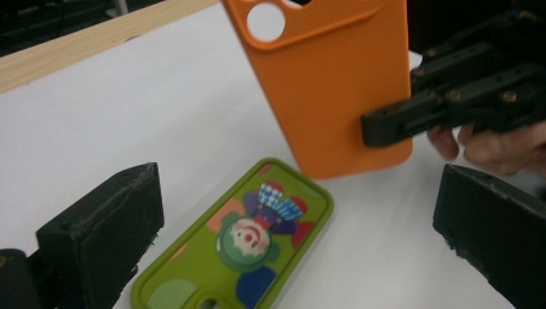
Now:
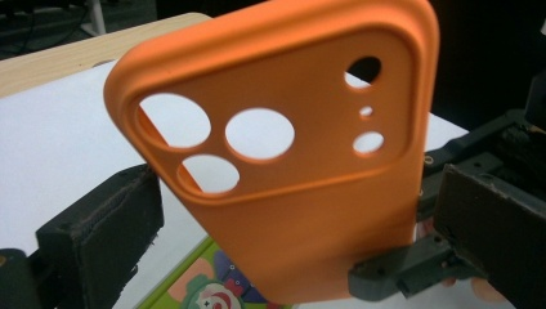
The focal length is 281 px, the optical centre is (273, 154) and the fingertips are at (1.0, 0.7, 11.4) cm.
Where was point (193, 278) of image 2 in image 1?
[227, 214]
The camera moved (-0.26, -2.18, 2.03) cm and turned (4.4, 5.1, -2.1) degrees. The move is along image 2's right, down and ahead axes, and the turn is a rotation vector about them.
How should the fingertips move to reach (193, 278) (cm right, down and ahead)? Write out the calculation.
In image 1: (227, 214)
Lens distortion: small
Corrected for the turn = (227, 214) rotated by (-4.4, -5.1, 2.1) degrees = (197, 236)
Parallax in y = 236 − 278 = -42 px
Pixels from centre = 236 − 154 = 82 px
Depth = (focal length × move down − pixels from centre × move ahead) ÷ parallax = (281 × (-2.18) − 82 × 2.03) ÷ (-42) = (-612.58 − 166.46) ÷ (-42) = -779.04 ÷ (-42) = 18.5 cm
Right of the camera = (x − centre x) × depth ÷ focal length = (193 − 273) × 18.5 ÷ 281 = -5.3 cm
Down from the camera = (y − centre y) × depth ÷ focal length = (278 − 154) × 18.5 ÷ 281 = 8.2 cm
Offset = (right, down, depth) − fingertips = (-5.3, 8.2, 18.5) − (1.0, 0.7, 11.4) = (-6.3, 7.5, 7.1) cm
Between the fingers? no
